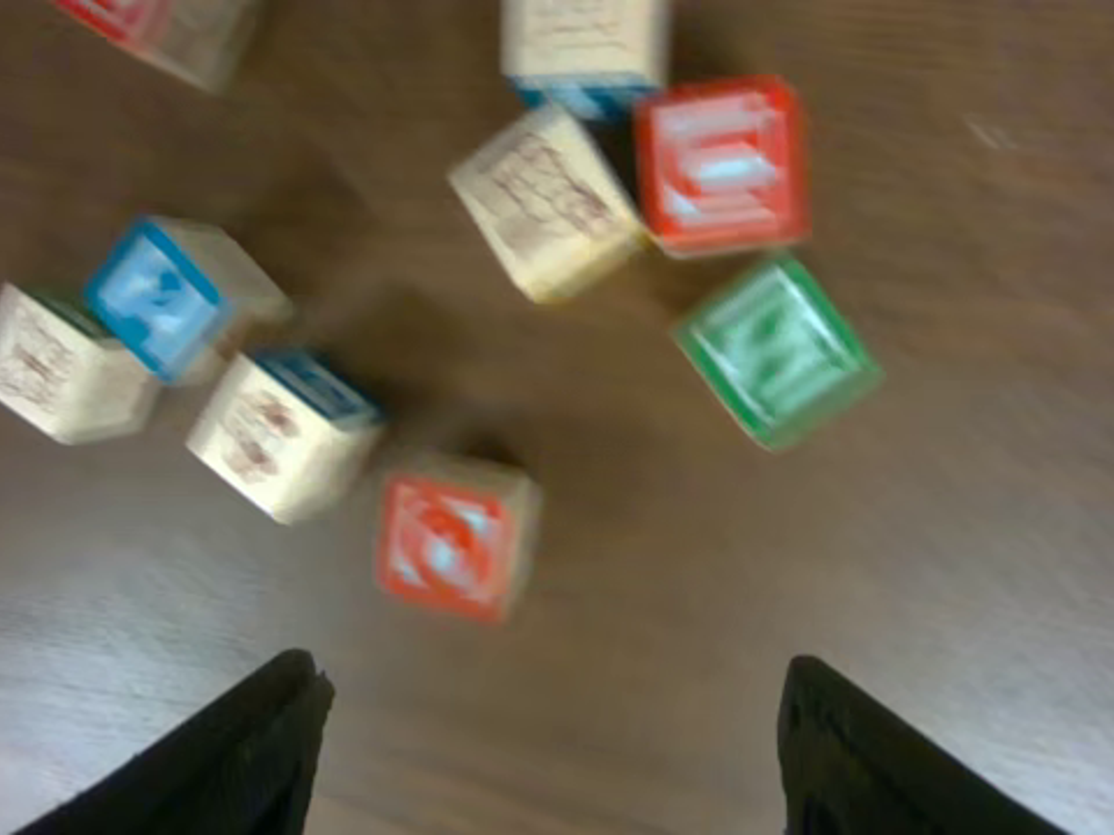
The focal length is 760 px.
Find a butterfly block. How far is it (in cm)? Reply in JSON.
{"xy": [54, 367], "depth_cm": 19.9}
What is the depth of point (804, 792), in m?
0.085
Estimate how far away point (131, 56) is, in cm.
21.5
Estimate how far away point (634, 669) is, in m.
0.208
